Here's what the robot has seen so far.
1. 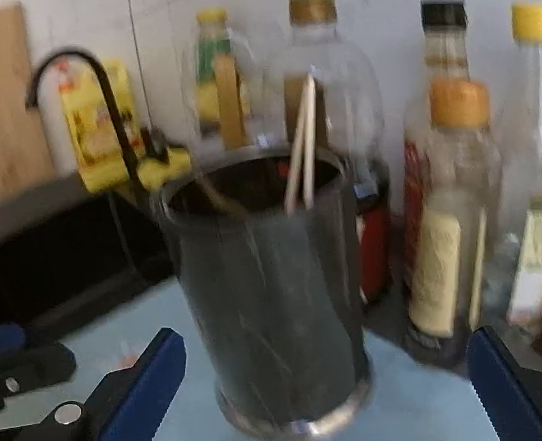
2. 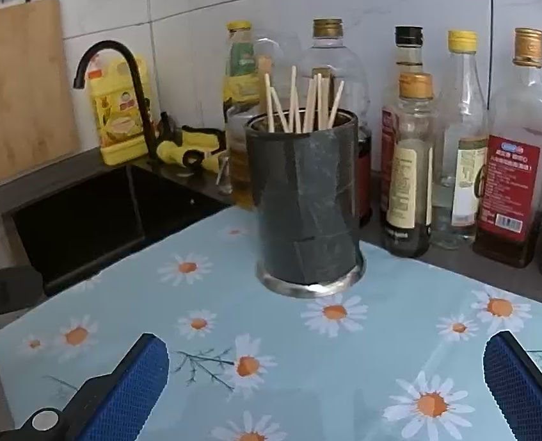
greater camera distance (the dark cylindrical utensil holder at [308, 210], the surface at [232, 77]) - the surface at [232, 77]
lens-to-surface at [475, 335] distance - 12 inches
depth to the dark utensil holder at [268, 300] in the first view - 7 inches
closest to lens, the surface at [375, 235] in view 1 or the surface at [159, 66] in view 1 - the surface at [375, 235] in view 1
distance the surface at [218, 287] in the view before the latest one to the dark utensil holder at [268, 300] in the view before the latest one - 1 inch
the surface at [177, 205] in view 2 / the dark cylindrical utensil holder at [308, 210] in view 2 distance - 17 inches
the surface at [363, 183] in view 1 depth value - 11 inches
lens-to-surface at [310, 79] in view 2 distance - 17 inches
